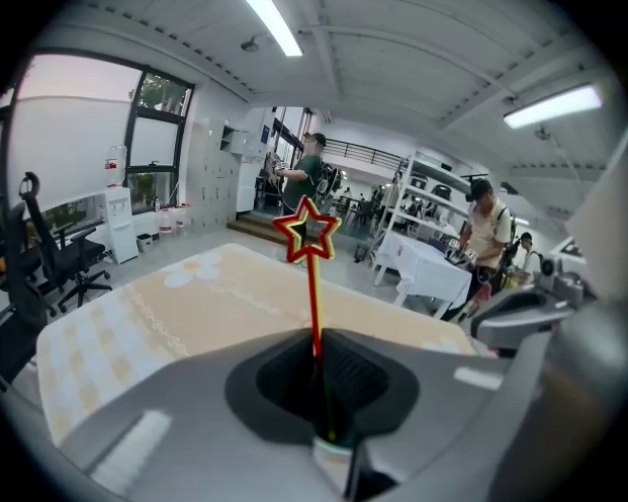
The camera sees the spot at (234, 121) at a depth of 233.8 cm.
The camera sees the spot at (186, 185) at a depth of 195.1 cm.
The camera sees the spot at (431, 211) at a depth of 242.5 cm.
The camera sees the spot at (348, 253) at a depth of 297.6 cm.
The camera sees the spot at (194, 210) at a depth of 205.0 cm.
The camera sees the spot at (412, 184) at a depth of 205.6 cm.
